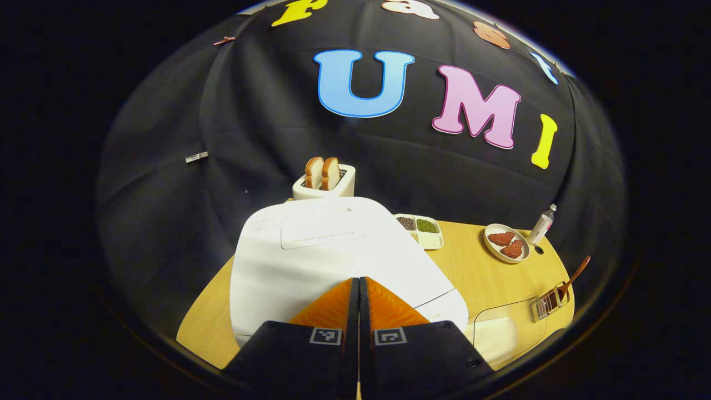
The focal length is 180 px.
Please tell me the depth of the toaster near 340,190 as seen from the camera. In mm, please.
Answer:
432 millimetres
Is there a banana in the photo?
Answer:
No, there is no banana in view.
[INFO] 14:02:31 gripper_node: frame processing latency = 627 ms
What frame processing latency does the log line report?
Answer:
The log line reports a latency of 627 ms.
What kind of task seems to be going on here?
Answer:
Preparing food
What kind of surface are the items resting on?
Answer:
They are resting on a light wooden table.
